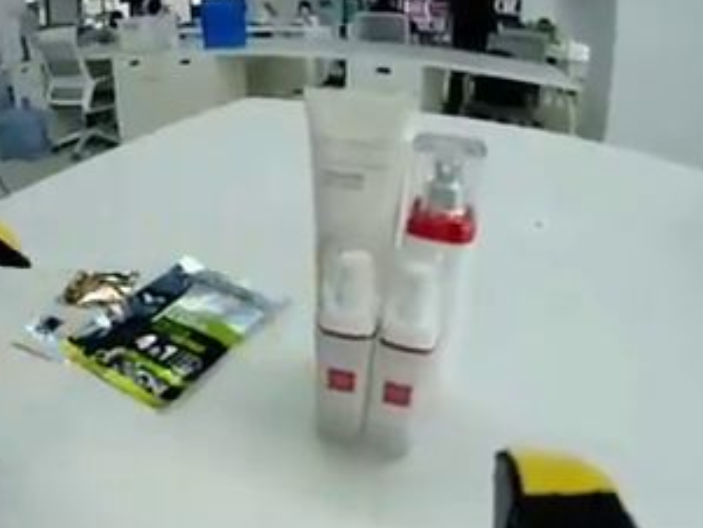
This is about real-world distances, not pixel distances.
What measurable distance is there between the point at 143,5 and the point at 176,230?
16.408 ft

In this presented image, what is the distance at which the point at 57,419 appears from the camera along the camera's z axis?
262 millimetres

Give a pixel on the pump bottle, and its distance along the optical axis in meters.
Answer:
(442, 220), 0.251 meters

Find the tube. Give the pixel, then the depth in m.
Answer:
[356,192], 0.262 m

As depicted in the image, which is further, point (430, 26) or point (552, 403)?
point (430, 26)

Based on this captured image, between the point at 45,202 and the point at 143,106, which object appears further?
the point at 143,106

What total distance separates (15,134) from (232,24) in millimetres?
1807

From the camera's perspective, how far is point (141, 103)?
2719mm

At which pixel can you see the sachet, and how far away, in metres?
[162, 332], 0.351 metres

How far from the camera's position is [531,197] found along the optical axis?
66.4 centimetres

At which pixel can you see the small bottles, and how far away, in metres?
[358, 363], 0.245 metres

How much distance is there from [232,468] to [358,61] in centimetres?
236.9

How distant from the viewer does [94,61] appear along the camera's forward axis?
2875 millimetres

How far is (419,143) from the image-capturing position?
0.254 metres

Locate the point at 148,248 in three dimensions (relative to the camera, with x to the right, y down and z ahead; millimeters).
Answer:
(-207, -15, 472)

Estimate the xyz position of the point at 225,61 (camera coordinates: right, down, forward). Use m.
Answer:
(-0.696, -1.180, 2.609)

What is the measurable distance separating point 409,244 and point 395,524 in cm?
14.8

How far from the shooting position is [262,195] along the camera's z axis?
61.4 cm

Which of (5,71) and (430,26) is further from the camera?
(430,26)

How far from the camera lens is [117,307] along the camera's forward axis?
0.375m

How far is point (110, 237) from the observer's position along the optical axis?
1.599ft
